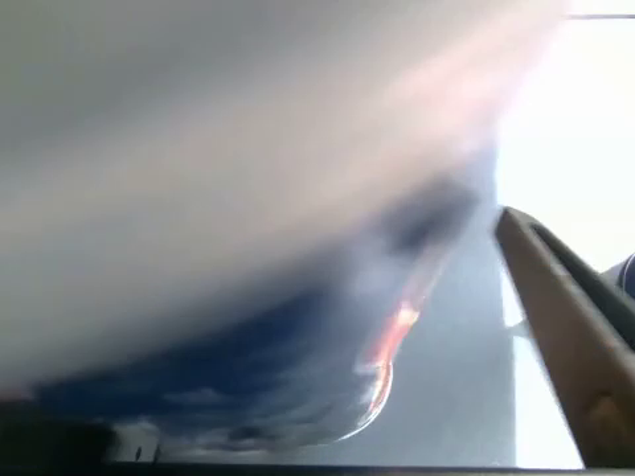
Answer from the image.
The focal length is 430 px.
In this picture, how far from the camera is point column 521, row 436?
About 0.183 m.
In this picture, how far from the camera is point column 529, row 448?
About 0.181 m.
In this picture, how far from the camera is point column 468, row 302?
About 0.216 m.
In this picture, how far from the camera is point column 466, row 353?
About 0.201 m.
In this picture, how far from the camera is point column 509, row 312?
About 0.212 m.
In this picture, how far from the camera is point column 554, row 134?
About 0.266 m.
